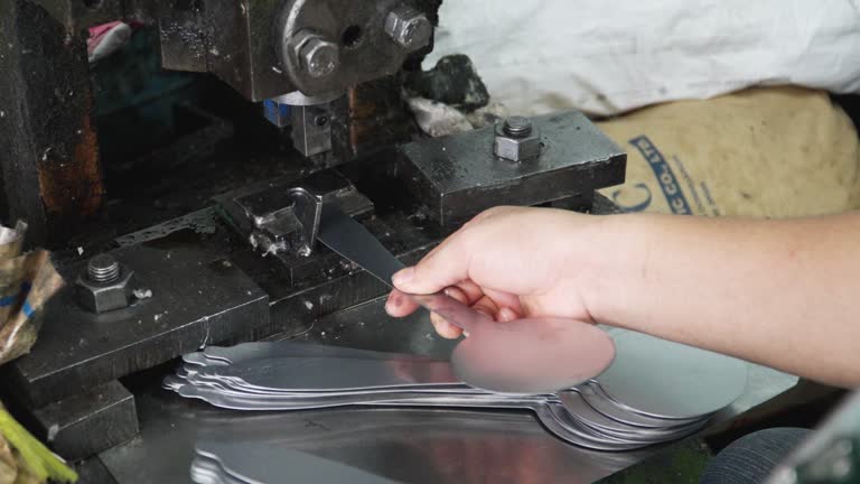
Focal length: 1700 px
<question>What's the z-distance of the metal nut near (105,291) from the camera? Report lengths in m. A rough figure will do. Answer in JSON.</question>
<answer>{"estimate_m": 0.89}</answer>
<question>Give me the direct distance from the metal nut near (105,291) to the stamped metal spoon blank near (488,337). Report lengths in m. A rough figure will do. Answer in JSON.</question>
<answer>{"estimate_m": 0.20}</answer>
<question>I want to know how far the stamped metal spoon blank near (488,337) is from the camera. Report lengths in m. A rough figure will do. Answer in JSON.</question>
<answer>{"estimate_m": 0.88}</answer>
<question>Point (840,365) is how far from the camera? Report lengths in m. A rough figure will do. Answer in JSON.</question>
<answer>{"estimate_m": 0.81}</answer>
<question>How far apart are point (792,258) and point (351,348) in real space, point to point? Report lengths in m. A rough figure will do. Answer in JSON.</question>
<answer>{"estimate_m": 0.26}</answer>
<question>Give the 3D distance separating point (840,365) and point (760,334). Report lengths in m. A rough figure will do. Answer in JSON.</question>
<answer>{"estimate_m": 0.04}</answer>
